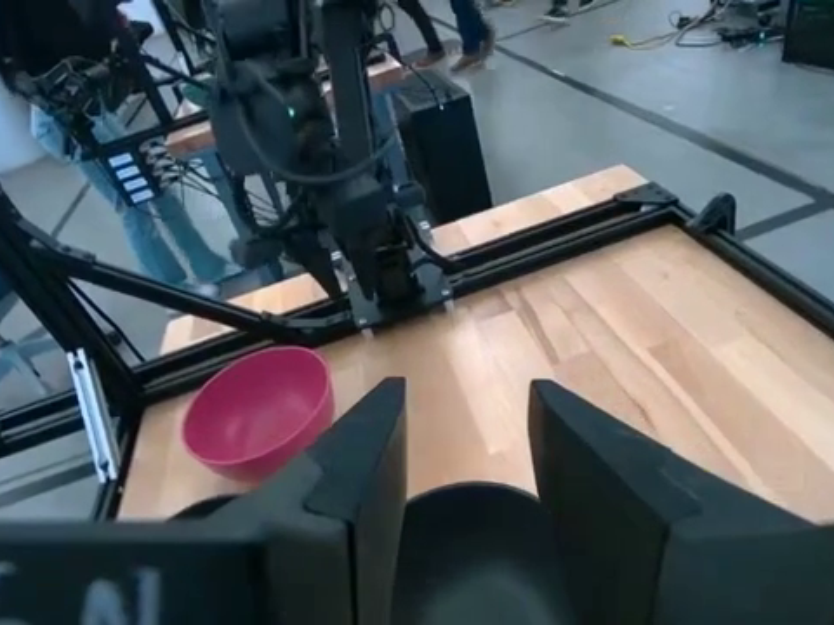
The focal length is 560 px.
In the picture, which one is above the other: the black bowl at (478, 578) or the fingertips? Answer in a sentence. In the picture, the fingertips are above the black bowl at (478, 578).
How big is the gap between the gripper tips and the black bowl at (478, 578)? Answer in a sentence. The separation between the fingertips and the black bowl at (478, 578) measures 29.1 centimetres.
